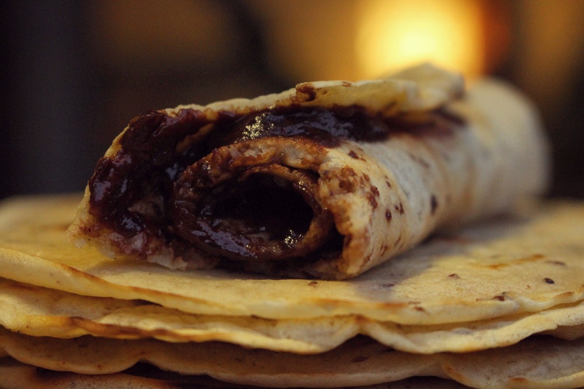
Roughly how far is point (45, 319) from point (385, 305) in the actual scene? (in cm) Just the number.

5.8

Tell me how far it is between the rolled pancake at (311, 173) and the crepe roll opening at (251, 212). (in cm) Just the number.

1.4

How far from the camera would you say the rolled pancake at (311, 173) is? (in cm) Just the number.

15.9

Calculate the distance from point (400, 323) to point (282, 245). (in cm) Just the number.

2.6

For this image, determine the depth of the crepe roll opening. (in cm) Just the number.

16.4

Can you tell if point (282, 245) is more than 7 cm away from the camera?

yes

